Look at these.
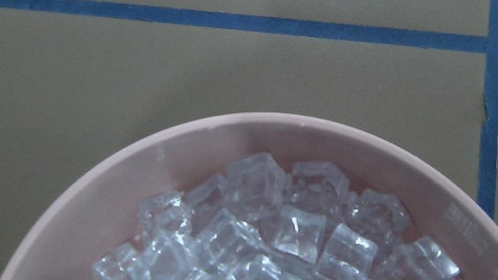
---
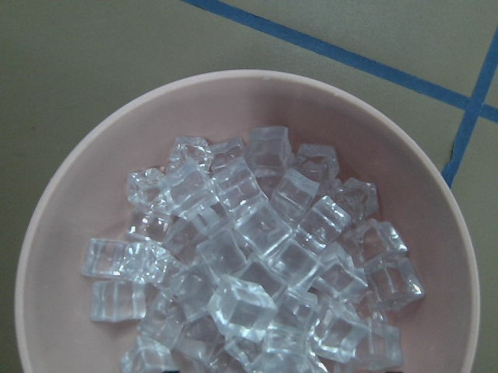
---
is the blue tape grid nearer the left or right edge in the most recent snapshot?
right
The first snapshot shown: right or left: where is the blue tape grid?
right
